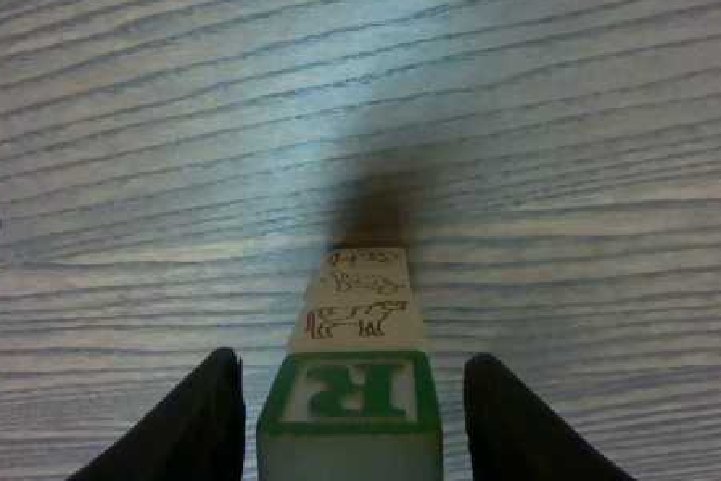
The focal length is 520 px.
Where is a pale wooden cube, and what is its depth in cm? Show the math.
Location: (348, 425)
Edges: (261, 415), (438, 415)
Apparent span = 438 - 261 = 177 px
Physical span ~ 2.9 cm
Depth = focal length * physical span / apparent span = 520 * 2.9 / 177 = 8.5 cm
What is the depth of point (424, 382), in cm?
9.6
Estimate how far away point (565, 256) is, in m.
0.197
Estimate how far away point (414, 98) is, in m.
0.191
